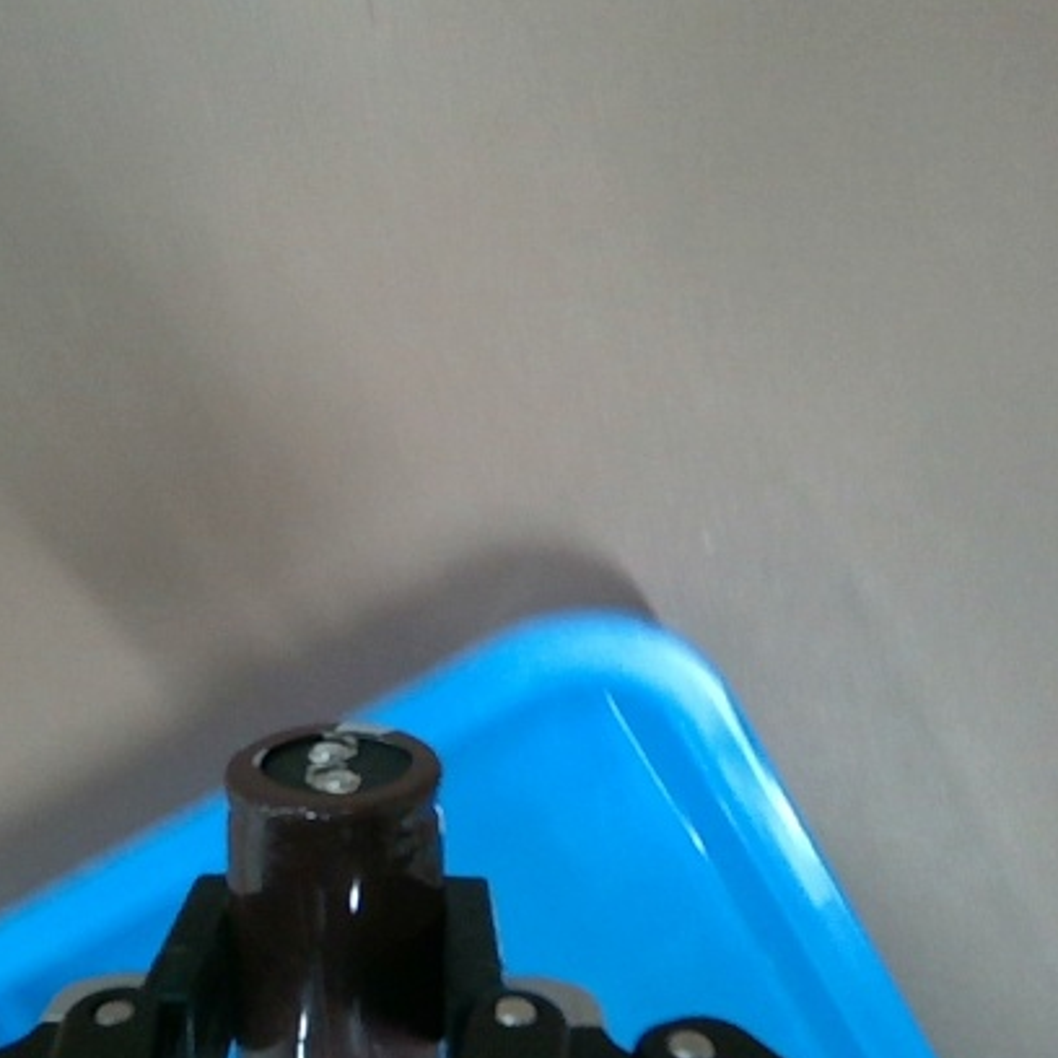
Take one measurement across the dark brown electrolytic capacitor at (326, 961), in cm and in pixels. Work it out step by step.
Physical size ≈ 2.7 cm
Opposite edges: (239, 964), (439, 959)
Size in the image = √((439 - 239)² + (964 - 959)²) = 200 px
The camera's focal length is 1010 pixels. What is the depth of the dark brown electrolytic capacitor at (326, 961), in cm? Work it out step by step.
Distance = focal length × physical size / size in the image = 1010 × 2.7 / 200 = 13.6 cm
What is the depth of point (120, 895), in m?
0.226
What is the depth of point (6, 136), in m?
0.216
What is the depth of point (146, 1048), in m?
0.109
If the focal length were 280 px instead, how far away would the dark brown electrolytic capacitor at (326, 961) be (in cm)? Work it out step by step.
Distance = focal length × physical size / size in the image = 280 × 2.7 / 200 = 3.8 cm
